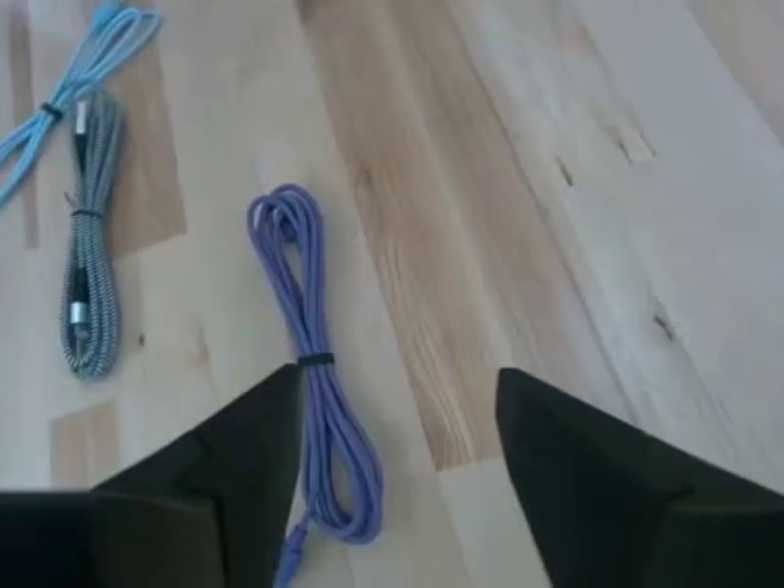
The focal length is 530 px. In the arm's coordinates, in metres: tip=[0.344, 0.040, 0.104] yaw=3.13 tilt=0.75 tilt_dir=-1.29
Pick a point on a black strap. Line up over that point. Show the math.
Black strap: pixel (324, 358)
Spot straight below the gripper: (450, 438)
Error right in the image ≈ -0.051 m
Error up in the image ≈ 0.034 m
Image right, in the arm's axes = (cos(yaw), sin(yaw)) = (cos(3.13), sin(3.13)) = (-1.000, 0.012)
Image up, in the arm's axes = (-sin(yaw), cos(yaw)) = (-0.012, -1.000)
Move = error right × image right + error up × image up = -0.051 × (-1.000, 0.012) + 0.034 × (-0.012, -1.000) = (0.051, -0.035) m
Target = tip + move = (0.344, 0.040) + (0.051, -0.035) = (0.395, 0.005) m
Distance to move = √(0.051² + (-0.035)²) = 0.062 m
Lined up already (within 0.02 m)? 0.062 ≥ 0.02, so no
